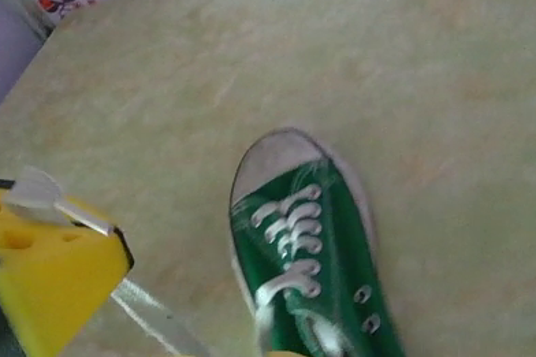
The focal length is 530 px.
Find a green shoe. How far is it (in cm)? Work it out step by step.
Pixel: (301, 225)
Edges: (244, 295), (373, 256)
Size in the image = √((373 - 244)² + (295 - 256)²) = 135 px
Real size ≈ 8.1 cm
Depth = focal length × real size / size in the image = 530 × 8.1 / 135 = 31.8 cm
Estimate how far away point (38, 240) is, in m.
0.147
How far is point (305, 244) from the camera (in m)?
0.285
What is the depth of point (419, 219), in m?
0.327
